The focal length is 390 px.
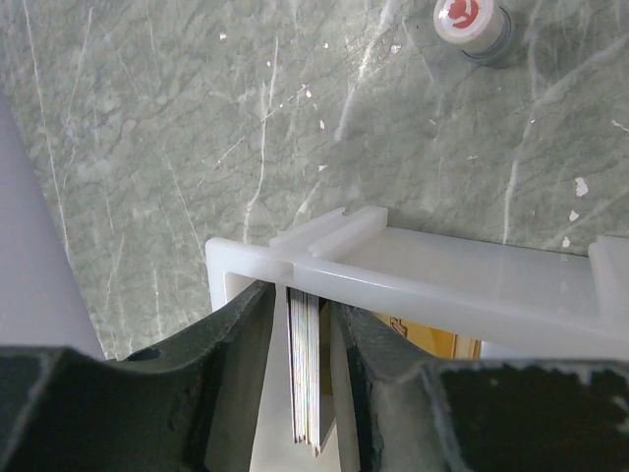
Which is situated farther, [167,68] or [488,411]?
[167,68]

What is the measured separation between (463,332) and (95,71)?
0.962 feet

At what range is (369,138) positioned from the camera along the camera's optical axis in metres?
0.177

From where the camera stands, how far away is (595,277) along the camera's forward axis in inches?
4.82

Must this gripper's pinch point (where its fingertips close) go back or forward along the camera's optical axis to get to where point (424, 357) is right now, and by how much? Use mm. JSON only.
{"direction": "back", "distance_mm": 72}

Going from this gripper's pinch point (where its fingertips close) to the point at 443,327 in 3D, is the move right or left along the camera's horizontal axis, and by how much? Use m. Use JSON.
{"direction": "right", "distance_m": 0.032}

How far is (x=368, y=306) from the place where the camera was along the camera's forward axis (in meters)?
0.108

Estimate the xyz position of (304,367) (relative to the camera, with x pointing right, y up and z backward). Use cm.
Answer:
(-0.4, -5.2, -15.5)

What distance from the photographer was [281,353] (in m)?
0.158

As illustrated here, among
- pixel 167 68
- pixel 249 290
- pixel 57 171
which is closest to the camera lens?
pixel 249 290

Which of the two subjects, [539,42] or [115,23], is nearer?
[539,42]

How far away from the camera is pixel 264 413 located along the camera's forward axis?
6.60 inches

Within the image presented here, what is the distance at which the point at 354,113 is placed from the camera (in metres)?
0.177

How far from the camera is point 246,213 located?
0.230 meters

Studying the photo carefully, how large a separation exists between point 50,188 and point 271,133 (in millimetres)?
264

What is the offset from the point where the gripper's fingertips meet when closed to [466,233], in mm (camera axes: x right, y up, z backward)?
(65, 21, -16)

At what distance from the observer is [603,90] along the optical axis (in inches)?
5.06

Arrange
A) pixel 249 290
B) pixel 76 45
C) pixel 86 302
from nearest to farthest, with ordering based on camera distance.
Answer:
pixel 249 290, pixel 76 45, pixel 86 302

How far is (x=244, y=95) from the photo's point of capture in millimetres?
207

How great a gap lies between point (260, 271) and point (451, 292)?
2.34 inches

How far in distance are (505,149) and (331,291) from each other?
93 mm

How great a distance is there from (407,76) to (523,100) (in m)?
0.046

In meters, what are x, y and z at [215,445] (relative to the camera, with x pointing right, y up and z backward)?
(-0.018, -0.039, -0.071)

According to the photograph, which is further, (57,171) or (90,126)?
(57,171)

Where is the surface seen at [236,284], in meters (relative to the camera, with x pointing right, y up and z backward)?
(-0.028, -0.017, -0.139)

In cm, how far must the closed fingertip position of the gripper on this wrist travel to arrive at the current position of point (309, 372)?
3.6

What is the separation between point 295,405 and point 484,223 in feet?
0.366
